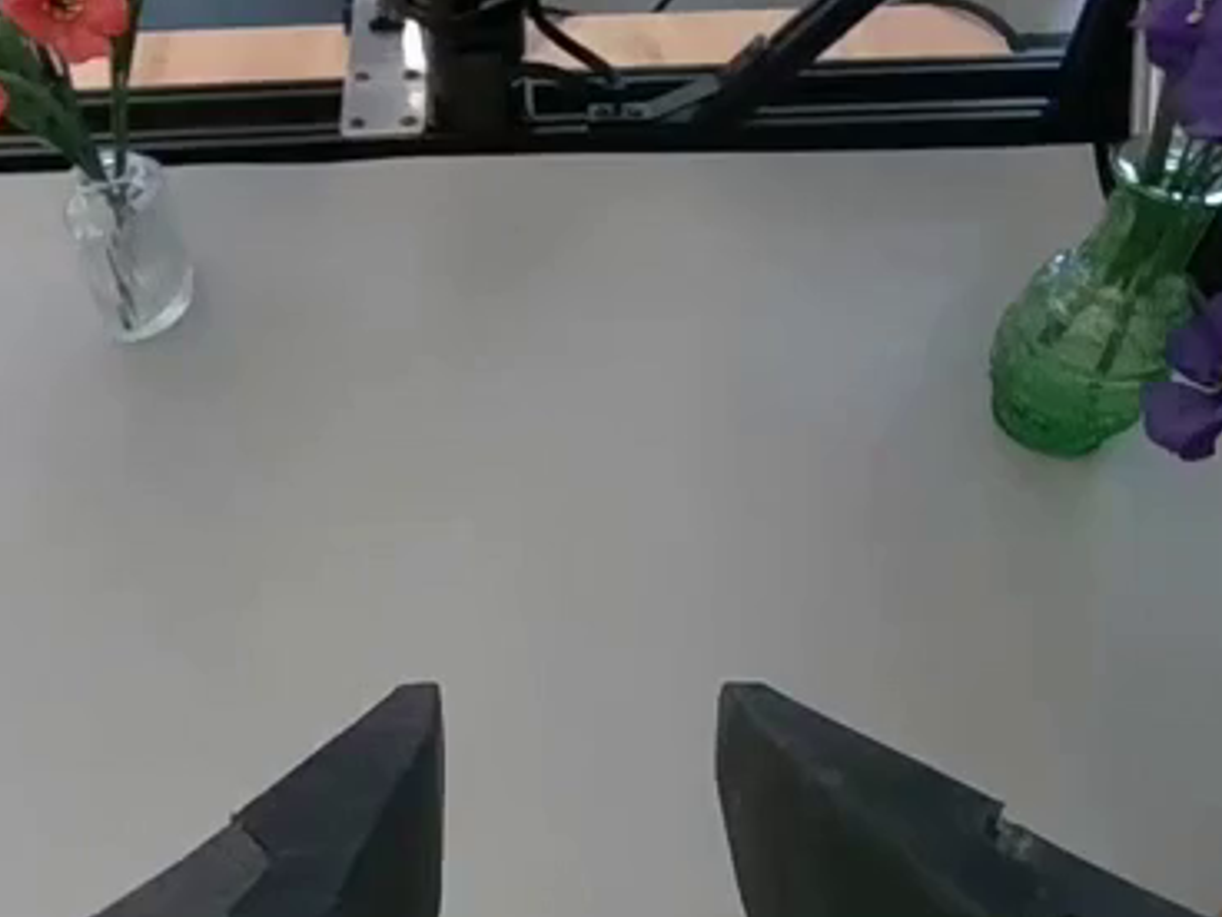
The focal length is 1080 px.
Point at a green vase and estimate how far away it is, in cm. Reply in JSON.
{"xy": [1097, 310], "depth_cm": 43.5}
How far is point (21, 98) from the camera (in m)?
0.431
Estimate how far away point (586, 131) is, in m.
0.649
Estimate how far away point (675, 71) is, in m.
0.680
